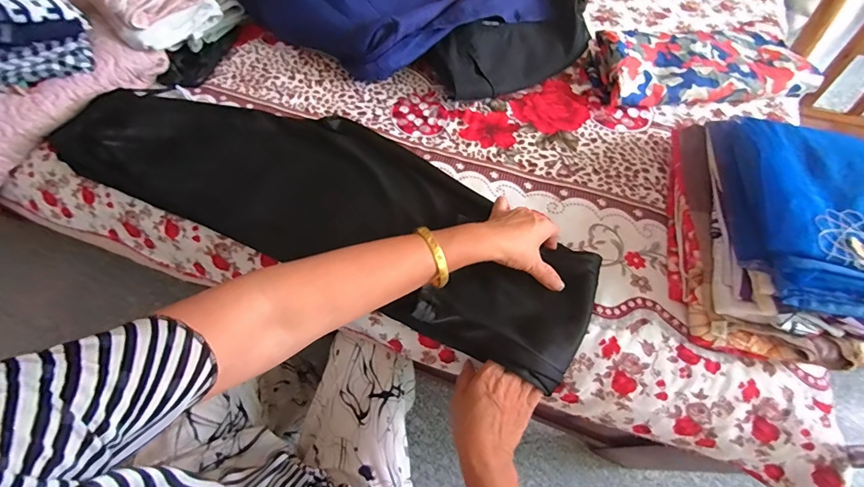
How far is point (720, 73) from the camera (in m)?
0.594
